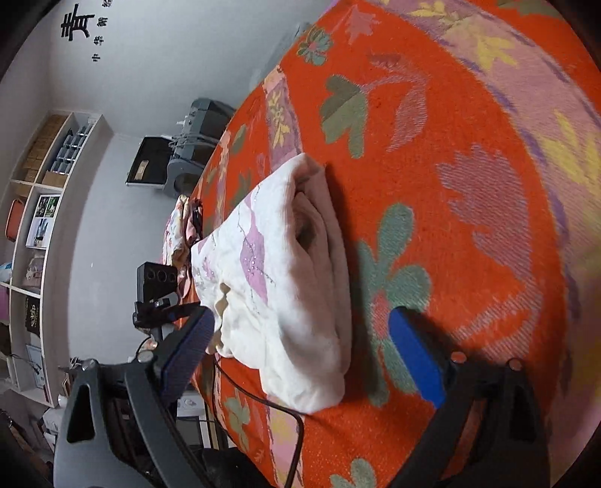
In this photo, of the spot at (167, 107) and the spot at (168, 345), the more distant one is the spot at (167, 107).
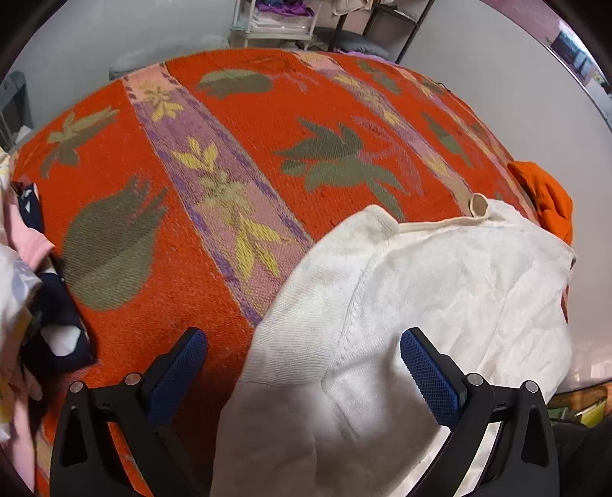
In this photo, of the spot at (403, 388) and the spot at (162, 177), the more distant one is the spot at (162, 177).
